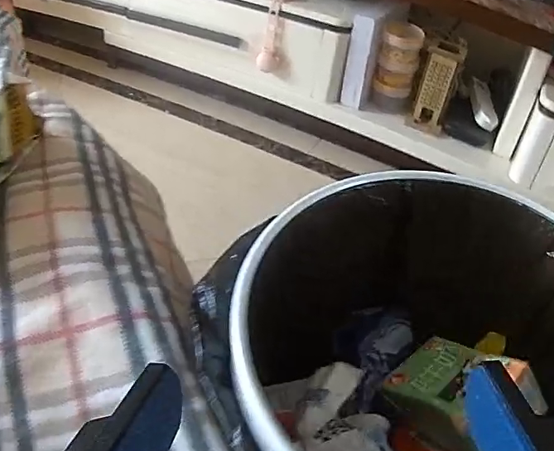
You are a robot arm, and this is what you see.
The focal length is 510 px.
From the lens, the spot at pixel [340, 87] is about 1.109 metres away.
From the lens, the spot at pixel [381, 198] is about 0.271 metres away.
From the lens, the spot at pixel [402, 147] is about 1.080 metres away.
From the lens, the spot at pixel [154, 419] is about 0.098 metres away.
